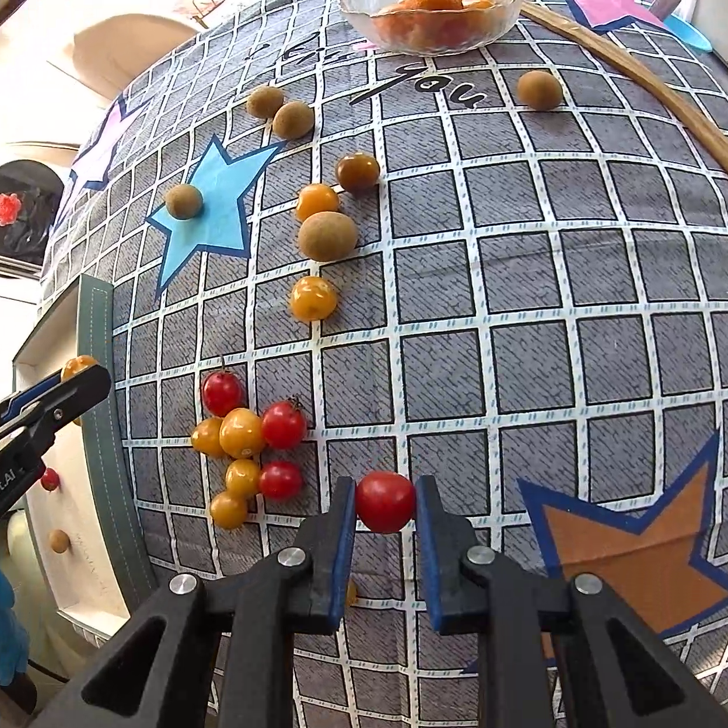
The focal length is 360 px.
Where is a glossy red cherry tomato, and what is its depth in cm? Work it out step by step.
Position in the image: (283, 419)
Endpoints: (284, 401), (284, 448)
Size in the image = 448 - 401 = 47 px
True size ≈ 2.2 cm
Distance = focal length · true size / size in the image = 360 · 2.2 / 47 = 16.9 cm
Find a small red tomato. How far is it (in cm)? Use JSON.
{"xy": [384, 499], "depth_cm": 10.8}
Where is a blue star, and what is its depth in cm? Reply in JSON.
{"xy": [221, 177], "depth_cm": 19.8}
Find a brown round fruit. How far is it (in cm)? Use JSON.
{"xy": [328, 235], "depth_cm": 15.0}
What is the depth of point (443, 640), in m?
0.14
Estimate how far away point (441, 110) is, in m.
0.16
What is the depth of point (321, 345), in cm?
16.9
